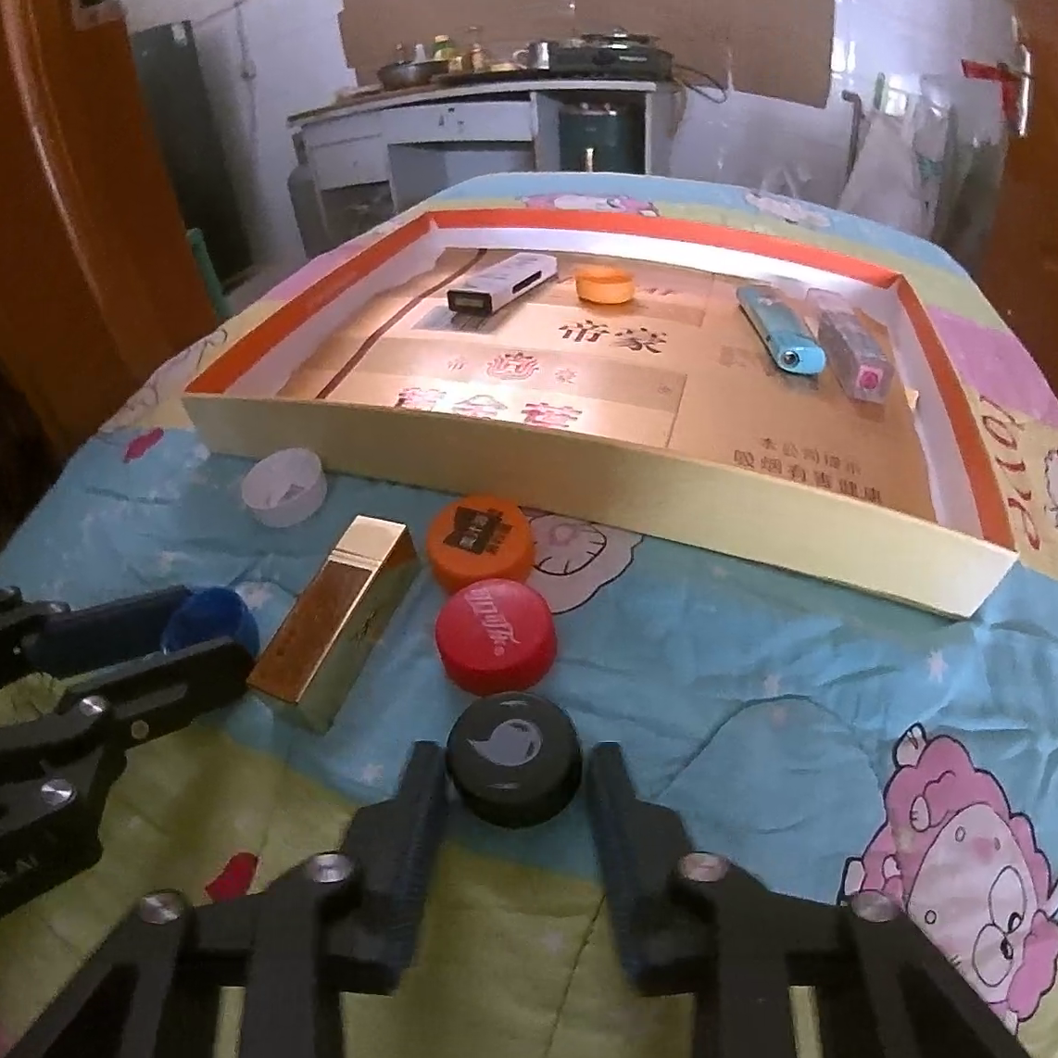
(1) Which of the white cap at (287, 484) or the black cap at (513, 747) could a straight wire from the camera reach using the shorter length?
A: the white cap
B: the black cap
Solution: B
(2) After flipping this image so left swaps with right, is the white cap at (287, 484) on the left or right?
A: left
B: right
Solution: B
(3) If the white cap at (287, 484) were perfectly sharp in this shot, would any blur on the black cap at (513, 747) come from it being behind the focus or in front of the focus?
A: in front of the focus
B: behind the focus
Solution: A
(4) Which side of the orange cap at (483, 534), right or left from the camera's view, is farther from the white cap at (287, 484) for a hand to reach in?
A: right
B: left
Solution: A
